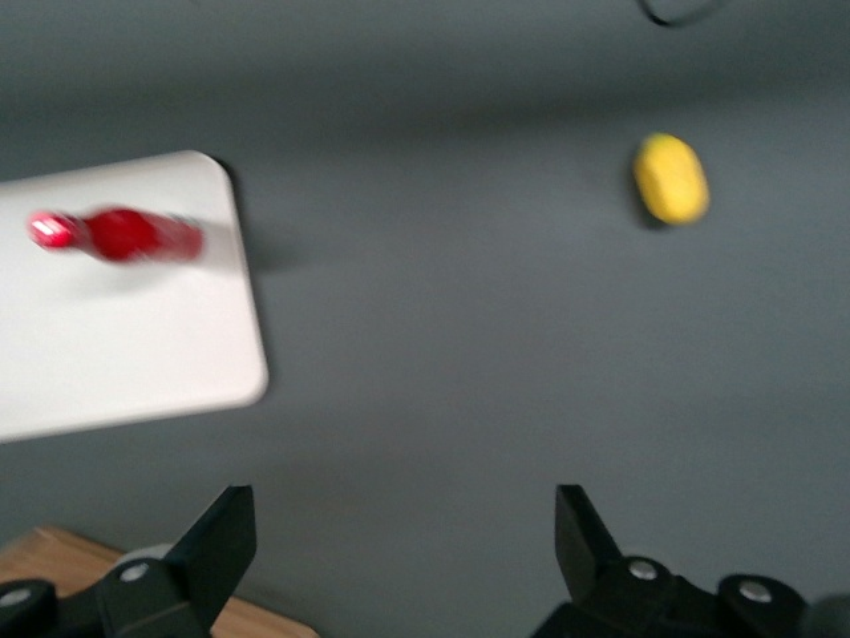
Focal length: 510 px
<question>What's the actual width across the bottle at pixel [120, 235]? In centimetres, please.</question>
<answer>4.4 centimetres</answer>
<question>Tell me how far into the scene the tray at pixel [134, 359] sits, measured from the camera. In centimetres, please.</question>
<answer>54.7 centimetres</answer>
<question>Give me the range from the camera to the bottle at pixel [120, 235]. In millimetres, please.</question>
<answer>399 millimetres</answer>
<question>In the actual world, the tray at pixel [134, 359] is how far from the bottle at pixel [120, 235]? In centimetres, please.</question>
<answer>19.9 centimetres</answer>
